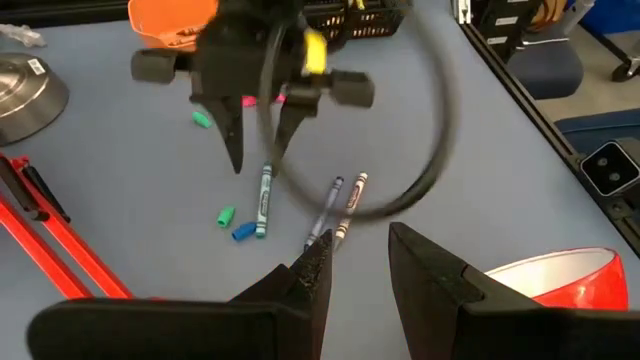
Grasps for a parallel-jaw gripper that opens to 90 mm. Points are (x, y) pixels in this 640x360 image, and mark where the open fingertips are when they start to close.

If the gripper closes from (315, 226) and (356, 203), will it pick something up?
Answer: Yes

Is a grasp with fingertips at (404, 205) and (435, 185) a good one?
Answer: No

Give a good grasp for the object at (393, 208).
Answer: [[411, 174], [441, 201]]

